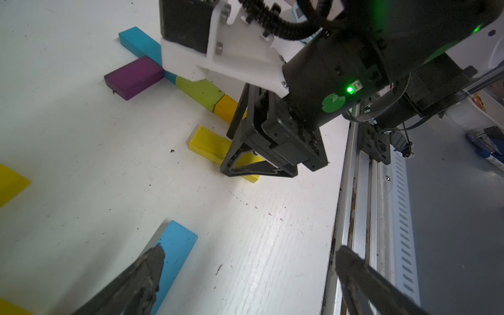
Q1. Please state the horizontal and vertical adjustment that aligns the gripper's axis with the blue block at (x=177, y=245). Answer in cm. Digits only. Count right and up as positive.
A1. [-6.3, -4.8]

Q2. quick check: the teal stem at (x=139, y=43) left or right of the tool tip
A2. left

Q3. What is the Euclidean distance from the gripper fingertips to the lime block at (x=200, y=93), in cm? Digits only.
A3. 20.0

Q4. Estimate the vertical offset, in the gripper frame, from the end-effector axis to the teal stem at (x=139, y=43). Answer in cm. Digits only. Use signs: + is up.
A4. 10.6

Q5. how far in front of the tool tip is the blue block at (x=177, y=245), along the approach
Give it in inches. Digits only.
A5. 1.7

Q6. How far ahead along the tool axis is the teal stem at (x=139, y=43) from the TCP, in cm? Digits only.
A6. 21.0

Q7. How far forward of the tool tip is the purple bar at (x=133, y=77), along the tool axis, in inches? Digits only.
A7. 6.5

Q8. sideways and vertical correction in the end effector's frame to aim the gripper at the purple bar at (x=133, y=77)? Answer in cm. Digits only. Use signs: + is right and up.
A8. [-13.7, 7.0]

